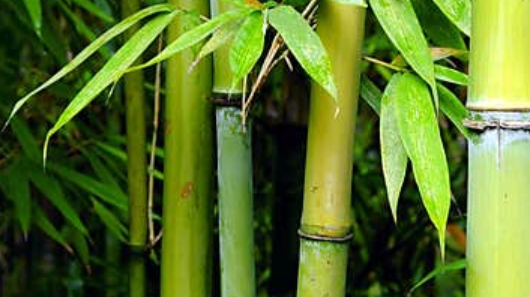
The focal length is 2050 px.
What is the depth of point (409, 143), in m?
1.224
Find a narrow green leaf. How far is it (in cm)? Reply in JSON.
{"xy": [422, 144], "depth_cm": 122.5}
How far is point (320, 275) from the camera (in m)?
1.301
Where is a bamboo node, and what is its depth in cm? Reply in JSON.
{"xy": [514, 120], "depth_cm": 114.5}
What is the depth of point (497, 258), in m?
1.165
